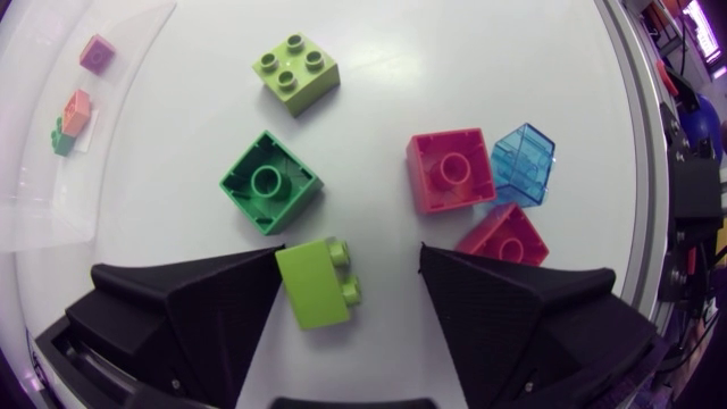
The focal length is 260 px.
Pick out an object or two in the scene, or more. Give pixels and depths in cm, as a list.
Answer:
- blue brick [523,165]: 9.0 cm
- lime brick [318,283]: 8.8 cm
- green brick [269,181]: 11.0 cm
- pale-green brick [297,72]: 11.0 cm

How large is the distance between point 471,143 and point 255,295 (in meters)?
0.11

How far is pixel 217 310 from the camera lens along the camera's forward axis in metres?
0.06

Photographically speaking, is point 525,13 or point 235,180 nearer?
point 235,180

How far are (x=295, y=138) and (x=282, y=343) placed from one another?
0.10m

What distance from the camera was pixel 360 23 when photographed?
0.444 ft

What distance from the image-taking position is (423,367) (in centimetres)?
10.5

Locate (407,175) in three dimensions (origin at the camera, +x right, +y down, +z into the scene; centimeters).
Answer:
(2.6, -0.5, 12.0)

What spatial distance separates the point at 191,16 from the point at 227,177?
16.5cm

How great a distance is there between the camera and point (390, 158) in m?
0.12

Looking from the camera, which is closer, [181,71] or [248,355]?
[248,355]

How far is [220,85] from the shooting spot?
13.3 cm

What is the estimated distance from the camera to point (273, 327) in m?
0.11

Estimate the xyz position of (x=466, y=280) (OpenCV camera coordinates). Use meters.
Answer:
(0.034, 0.029, 0.069)

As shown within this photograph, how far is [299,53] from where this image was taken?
0.365 ft

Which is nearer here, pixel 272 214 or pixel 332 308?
pixel 332 308

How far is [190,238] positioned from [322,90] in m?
0.11

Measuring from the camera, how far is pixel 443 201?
4.08 inches
